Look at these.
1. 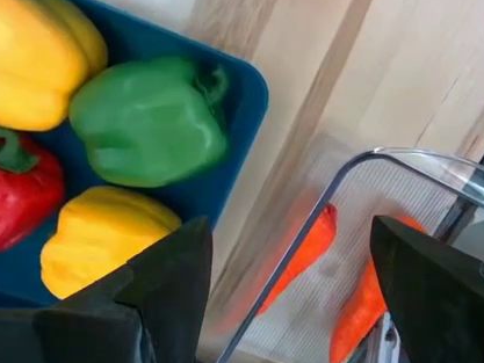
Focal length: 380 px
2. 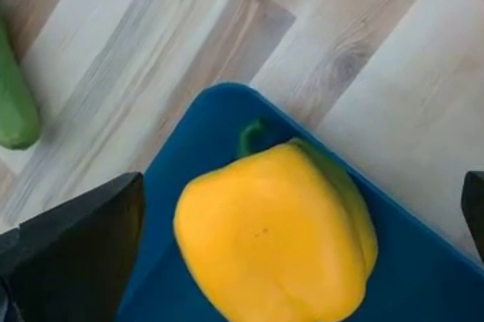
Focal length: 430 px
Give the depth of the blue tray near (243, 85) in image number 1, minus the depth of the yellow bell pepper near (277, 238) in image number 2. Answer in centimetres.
5.8 centimeters
